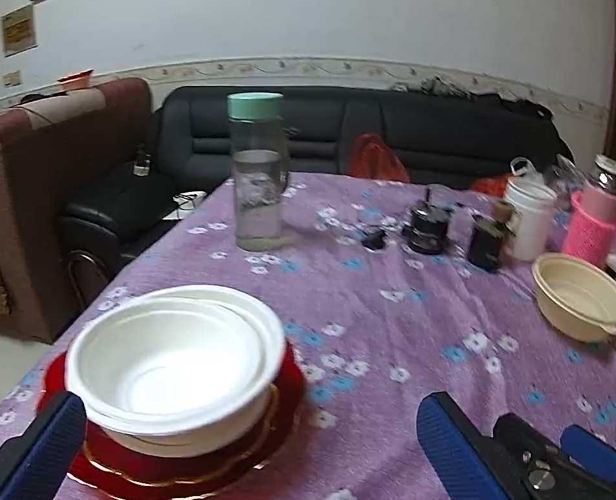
> What's the camera depth reading for pixel (538, 170)?
I'd estimate 1.42 m.
> When you look at this photo, can you tell me which of the two, pixel (570, 181) or pixel (101, 110), is positioned farther away from the camera that took it?
Pixel (101, 110) sits farther back.
> 0.09 m: is pixel (175, 462) farther than that from the camera?
yep
> Any idea how far pixel (103, 256) is from pixel (538, 170)?
Roughly 1.74 m.
> Find the distance between pixel (460, 195) and the camera.
It's roughly 0.75 m from the lens.
